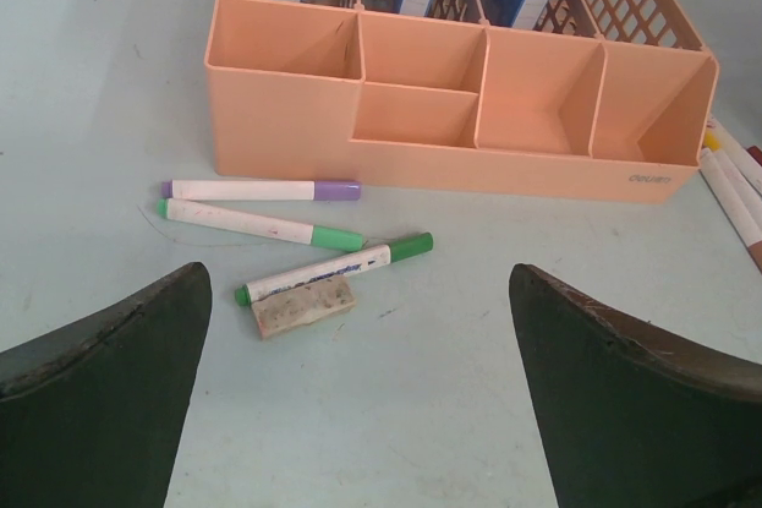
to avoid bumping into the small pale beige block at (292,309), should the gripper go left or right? right
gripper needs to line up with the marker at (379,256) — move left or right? right
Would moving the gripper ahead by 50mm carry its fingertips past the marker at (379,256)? No.
